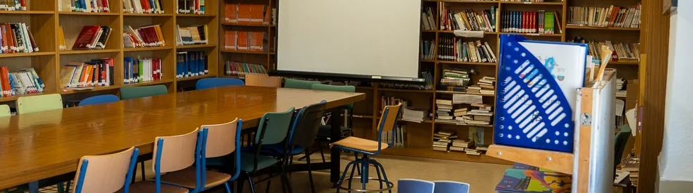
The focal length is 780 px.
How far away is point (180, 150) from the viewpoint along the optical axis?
3.54m

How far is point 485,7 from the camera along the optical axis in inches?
276

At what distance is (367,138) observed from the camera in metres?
7.46

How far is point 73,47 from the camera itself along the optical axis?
626cm

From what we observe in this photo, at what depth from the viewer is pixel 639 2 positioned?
6.49m

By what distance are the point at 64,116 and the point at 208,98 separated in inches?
49.4

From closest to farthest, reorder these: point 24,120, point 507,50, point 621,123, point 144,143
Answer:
point 507,50
point 144,143
point 24,120
point 621,123

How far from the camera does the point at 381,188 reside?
561 cm

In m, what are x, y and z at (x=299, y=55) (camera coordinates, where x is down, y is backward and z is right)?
(-0.38, -7.22, -0.44)

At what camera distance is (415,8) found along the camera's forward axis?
6708 millimetres

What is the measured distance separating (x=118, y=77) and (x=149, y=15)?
2.13 ft

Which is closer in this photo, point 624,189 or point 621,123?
point 624,189

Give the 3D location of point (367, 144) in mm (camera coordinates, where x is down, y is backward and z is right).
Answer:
(335, -5454, 150)

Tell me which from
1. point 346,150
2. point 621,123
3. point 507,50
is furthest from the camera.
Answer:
point 621,123

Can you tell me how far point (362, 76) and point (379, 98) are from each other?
1.46ft

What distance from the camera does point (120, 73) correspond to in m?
6.48

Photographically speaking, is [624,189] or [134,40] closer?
[624,189]

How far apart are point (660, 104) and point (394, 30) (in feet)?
12.7

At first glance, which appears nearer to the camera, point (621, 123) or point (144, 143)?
point (144, 143)

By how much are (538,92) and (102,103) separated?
3.45 meters

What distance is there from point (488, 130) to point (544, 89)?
201 inches

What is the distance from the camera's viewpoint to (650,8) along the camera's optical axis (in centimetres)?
317

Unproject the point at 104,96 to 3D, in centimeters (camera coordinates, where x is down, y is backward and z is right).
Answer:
(0, -514, -158)
